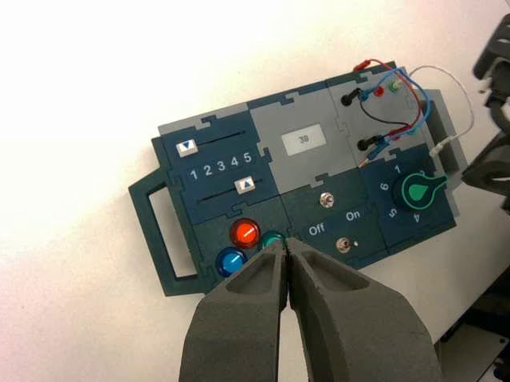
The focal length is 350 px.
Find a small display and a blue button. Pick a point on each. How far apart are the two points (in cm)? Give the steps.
Small display: pixel (306, 138), depth ~ 39.2 cm
Blue button: pixel (231, 259), depth ~ 35.1 cm
Difference in the image plane ~ 15.2 cm
Depth difference = 39.2 - 35.1 = 4.1 cm
Total distance = sqrt(difference in the image plane**2 + depth difference**2) = sqrt(15.2**2 + 4.1**2) = 15.7 cm
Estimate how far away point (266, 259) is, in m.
0.11
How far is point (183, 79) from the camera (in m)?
0.46
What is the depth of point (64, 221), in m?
0.41
